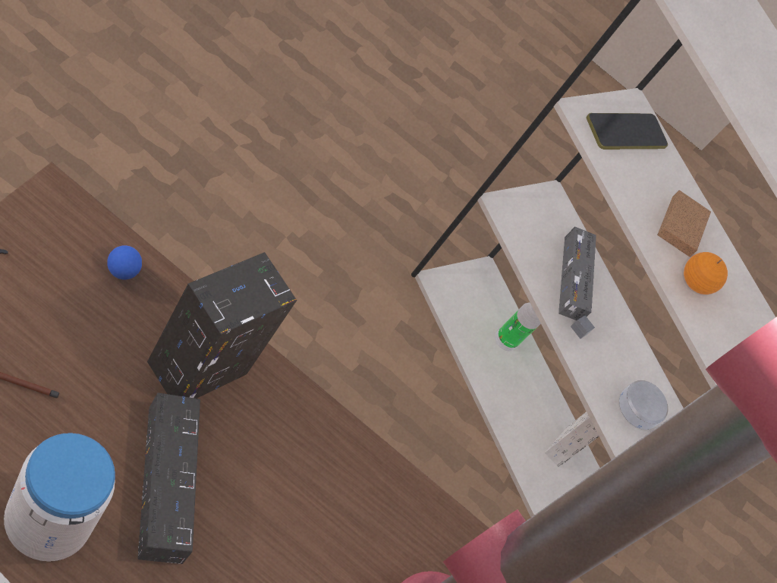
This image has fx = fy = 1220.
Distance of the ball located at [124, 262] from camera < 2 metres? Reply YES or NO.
YES
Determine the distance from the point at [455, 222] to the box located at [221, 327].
approximately 1.19 metres
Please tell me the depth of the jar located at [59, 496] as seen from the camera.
approximately 1.13 metres
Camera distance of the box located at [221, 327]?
approximately 1.24 metres
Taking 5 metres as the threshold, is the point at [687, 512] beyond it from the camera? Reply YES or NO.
NO
